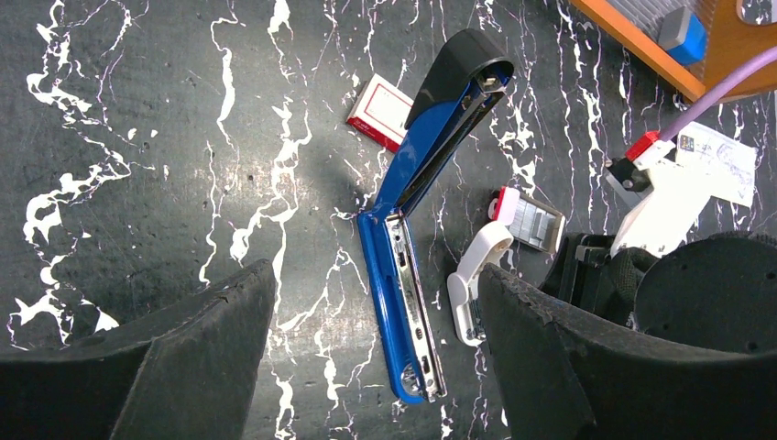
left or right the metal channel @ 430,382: Right.
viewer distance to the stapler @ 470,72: 16 cm.
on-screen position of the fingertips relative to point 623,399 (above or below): Above.
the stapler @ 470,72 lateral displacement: Right: 4 cm.
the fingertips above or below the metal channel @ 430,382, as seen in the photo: Above.
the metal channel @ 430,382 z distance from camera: 29 cm.
